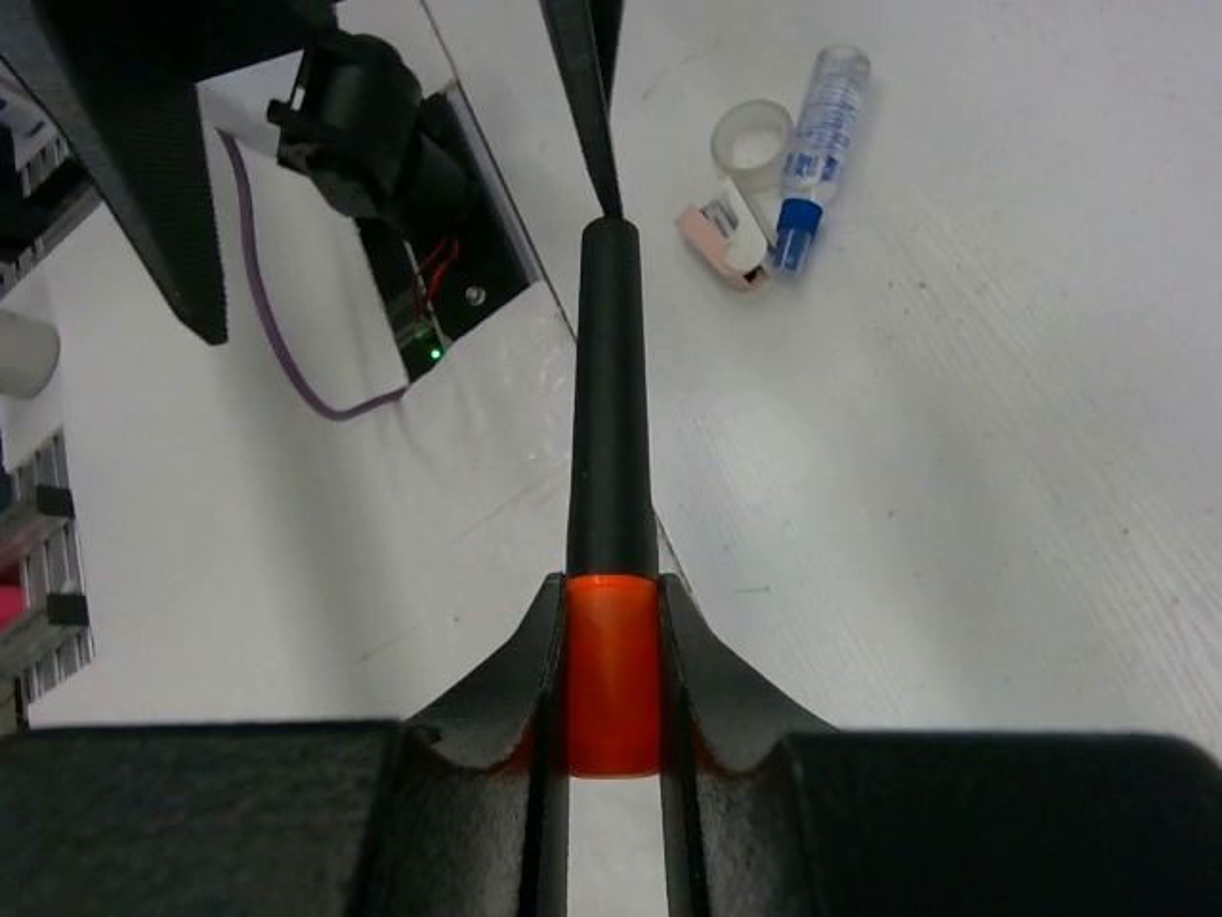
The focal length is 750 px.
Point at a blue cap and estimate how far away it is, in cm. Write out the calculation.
Position in the image: (799, 214)
Endpoints: (782, 269), (805, 200)
Size in pixels = √((805 - 782)² + (269 - 200)²) = 73 px
Real size ≈ 3.9 cm
Distance = focal length · real size / size in pixels = 750 · 3.9 / 73 = 40.1 cm
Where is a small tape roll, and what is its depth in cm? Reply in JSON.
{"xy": [753, 134], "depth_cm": 45.6}
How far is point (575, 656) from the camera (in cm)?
9.9
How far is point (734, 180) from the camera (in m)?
0.453
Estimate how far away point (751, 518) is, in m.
0.413
